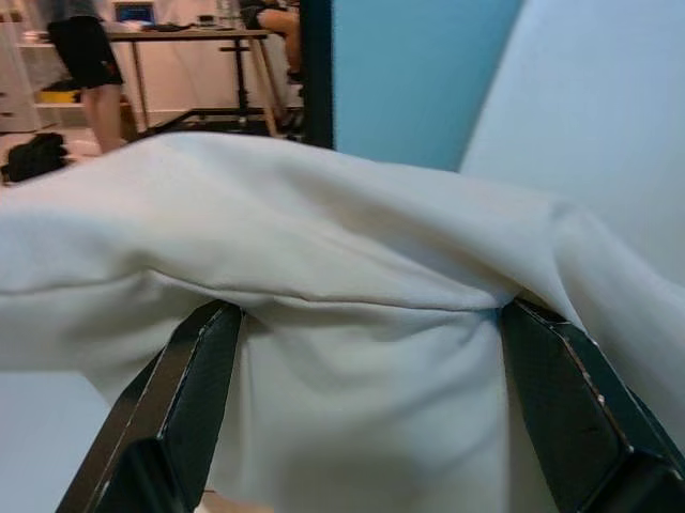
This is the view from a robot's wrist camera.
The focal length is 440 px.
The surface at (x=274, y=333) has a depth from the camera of 4.0 inches.
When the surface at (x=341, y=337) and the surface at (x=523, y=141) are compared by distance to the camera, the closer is the surface at (x=341, y=337).
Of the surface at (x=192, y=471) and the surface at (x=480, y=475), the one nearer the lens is the surface at (x=192, y=471).
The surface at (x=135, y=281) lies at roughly 3.6 inches from the camera.
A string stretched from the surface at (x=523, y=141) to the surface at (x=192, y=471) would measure 15.3 inches.
